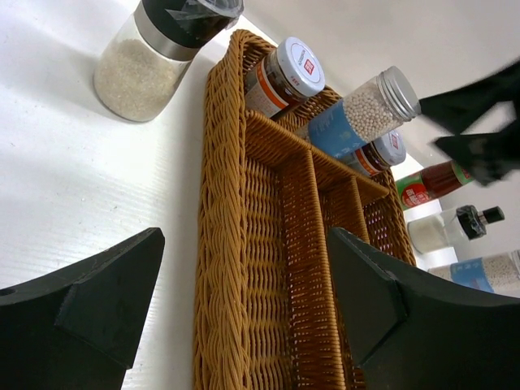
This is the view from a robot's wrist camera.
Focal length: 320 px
What's the spacing between the jaw tips and the blue-banded bottle at [361, 114]? Round it.
Answer:
Around 24 cm
Is the sauce bottle at [426, 185] right of the gripper or left of it?
Answer:
Right
From the wrist camera view, how far is the shaker at [138, 61] from the fingertips? Round it.
Answer:
Around 16 cm
How far must you still advance to be level with the sauce bottle at [426, 185]? Round it.
Answer:
Around 25 cm
